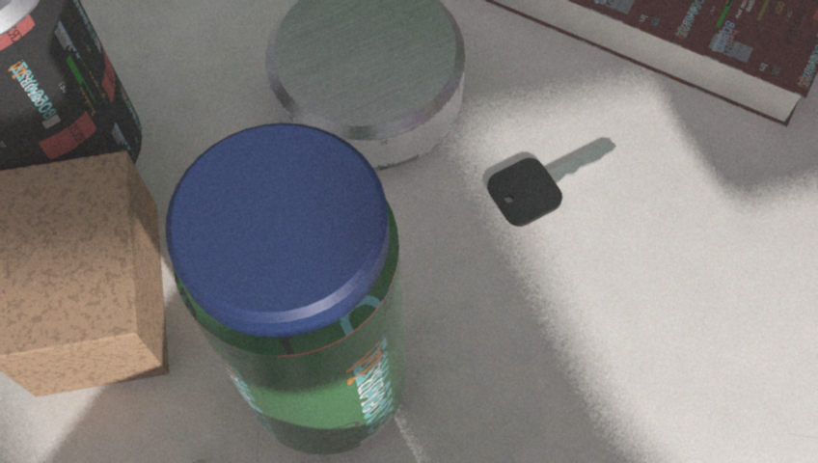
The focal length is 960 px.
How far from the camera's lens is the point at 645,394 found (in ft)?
1.224

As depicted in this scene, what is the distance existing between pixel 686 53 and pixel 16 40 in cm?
27.2

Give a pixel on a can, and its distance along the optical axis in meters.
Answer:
(369,73), 0.397 meters

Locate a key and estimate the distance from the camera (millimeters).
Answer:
[536,185], 409 millimeters

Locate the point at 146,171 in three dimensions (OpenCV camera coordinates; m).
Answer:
(-0.115, -0.026, 0.418)

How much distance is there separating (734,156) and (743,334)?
82 mm

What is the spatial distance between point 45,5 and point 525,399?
22.4cm

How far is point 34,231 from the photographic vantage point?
35.2 cm

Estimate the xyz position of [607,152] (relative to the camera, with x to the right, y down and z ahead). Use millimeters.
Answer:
(86, -34, 416)

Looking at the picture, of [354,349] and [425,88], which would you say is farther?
[425,88]

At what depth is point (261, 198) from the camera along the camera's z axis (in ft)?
0.809

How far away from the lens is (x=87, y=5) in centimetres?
45.7

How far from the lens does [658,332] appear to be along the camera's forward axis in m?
0.384

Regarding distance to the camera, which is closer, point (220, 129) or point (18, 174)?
point (18, 174)

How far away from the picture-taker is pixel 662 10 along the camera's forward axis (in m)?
0.422

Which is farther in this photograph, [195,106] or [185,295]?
[195,106]

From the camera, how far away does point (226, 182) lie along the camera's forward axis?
24.9cm

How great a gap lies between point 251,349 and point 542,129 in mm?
216

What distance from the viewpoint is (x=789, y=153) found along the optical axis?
0.418m
